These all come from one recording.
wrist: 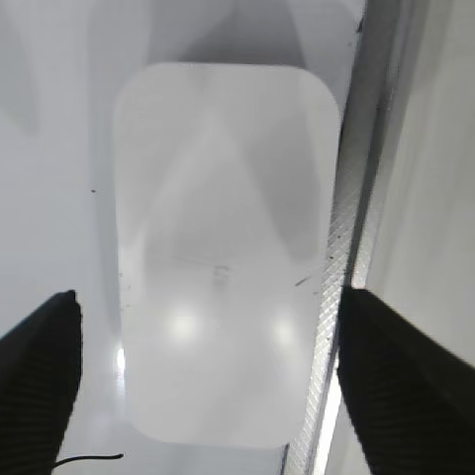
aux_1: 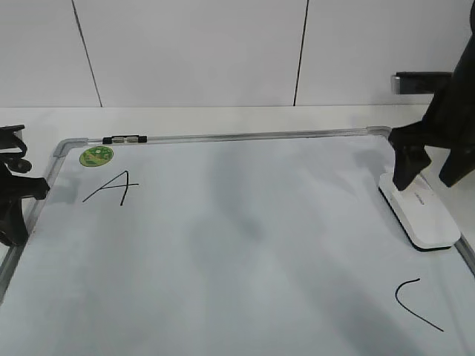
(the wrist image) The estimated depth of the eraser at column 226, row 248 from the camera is 136 mm.
